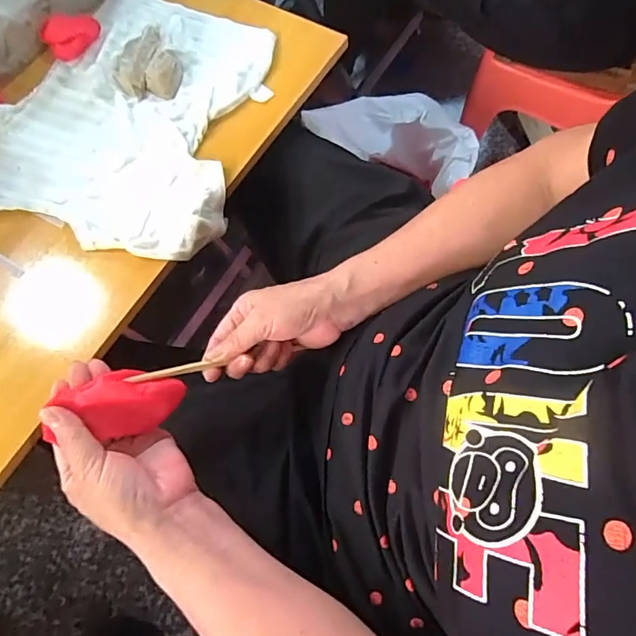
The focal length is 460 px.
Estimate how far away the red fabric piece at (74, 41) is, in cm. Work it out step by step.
Opposite edges: (41, 35), (100, 35)
Actual span ≈ 6.6 cm
Span in the image = 100 - 41 = 59 px
Distance = focal length * actual span / span in the image = 460 * 6.6 / 59 = 51.5 cm
